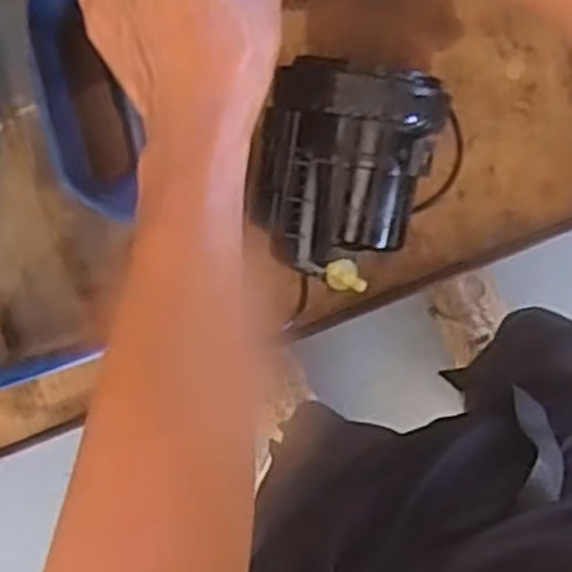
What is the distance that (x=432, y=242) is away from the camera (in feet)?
1.85

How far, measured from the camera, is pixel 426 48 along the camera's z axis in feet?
1.85

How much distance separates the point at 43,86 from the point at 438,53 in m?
0.25

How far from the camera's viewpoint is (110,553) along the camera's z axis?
320 millimetres

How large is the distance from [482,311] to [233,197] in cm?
96.8

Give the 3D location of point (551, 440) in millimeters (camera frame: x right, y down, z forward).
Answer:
(145, 85, 460)

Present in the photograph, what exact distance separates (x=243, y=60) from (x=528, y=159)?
0.24 m

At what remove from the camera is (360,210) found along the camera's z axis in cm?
50.1

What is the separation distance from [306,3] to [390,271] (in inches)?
7.03

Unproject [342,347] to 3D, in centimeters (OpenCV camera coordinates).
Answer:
(9.1, 10.4, 138.3)

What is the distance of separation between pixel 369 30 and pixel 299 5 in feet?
0.16

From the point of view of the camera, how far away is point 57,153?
0.46 metres

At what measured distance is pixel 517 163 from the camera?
1.874 ft

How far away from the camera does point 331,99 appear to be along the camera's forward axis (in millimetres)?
479

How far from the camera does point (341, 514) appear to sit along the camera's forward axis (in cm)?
47.0

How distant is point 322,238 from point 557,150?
173mm

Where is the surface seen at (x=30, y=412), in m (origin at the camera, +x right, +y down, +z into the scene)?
(-0.172, 0.086, 0.564)

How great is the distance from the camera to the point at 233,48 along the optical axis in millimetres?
404
